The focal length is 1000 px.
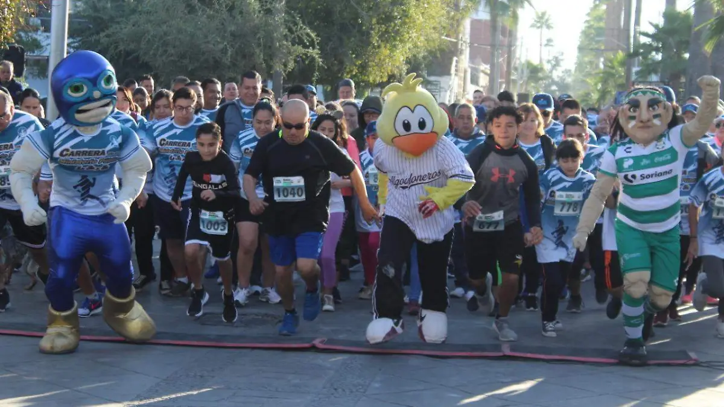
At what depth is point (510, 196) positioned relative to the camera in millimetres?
8008

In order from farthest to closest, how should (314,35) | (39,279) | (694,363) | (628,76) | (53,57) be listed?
(628,76), (314,35), (53,57), (39,279), (694,363)

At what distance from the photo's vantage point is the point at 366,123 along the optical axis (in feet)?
37.3

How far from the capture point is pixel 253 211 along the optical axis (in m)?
7.61

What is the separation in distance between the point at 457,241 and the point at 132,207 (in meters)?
3.34

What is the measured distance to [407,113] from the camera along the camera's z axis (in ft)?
24.0

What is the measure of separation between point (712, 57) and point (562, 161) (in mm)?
13116

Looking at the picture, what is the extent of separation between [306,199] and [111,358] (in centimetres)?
192

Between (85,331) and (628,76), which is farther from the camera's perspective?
(628,76)

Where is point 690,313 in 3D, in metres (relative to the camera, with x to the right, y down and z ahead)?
(3.15, 1.06, 9.60)

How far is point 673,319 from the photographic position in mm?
9125

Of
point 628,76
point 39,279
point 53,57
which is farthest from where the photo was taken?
point 628,76

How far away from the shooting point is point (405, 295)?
10094 millimetres

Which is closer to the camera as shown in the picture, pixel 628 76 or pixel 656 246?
pixel 656 246

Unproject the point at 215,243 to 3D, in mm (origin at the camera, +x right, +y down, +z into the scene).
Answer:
(-1251, 339, 8539)

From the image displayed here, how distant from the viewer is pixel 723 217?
8.48 metres

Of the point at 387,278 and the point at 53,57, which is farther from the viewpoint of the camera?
the point at 53,57

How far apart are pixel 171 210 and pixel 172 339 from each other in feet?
7.20

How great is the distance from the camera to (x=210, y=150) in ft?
28.2

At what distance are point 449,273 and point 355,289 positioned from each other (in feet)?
5.66

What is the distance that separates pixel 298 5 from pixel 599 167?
18.1 meters

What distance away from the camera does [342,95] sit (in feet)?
46.1

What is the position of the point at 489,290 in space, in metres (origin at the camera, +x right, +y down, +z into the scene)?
(1.11, 0.76, 8.76)
